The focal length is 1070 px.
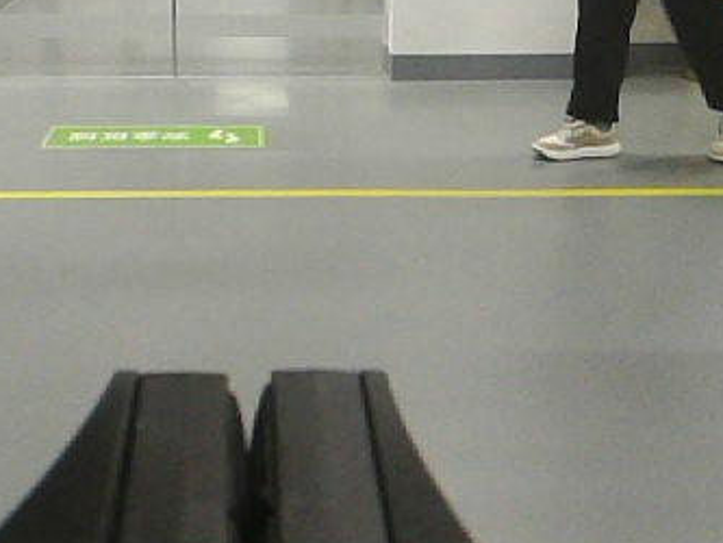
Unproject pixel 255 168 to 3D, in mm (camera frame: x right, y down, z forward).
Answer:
(-323, -314, 3263)

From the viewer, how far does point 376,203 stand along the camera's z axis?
3024 mm

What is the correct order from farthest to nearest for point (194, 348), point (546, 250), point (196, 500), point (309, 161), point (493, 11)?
point (493, 11), point (309, 161), point (546, 250), point (194, 348), point (196, 500)

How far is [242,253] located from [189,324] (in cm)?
42.1

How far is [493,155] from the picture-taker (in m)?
3.483

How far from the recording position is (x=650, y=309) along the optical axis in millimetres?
2446

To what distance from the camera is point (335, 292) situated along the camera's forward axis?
2.451 meters

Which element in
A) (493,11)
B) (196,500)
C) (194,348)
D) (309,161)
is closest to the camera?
(196,500)

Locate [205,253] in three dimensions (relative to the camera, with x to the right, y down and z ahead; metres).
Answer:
(-0.386, -0.042, 2.639)

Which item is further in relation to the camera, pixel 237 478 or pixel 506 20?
pixel 506 20

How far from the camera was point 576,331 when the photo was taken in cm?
232.7

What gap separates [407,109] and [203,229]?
4.674 feet

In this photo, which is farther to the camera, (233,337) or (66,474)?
(233,337)

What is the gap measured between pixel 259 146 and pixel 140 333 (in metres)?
1.382

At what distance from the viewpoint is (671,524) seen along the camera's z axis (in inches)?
68.49

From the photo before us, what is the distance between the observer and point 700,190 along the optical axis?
321.5 cm

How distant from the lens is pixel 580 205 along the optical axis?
306.4cm

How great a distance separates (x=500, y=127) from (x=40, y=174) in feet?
5.278

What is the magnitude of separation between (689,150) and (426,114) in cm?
89.6

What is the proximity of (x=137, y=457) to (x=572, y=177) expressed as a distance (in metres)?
3.272

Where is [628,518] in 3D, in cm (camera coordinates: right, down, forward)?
(39.8, 36.6, 174.5)

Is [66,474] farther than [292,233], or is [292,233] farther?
[292,233]

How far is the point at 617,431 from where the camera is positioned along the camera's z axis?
197.4cm
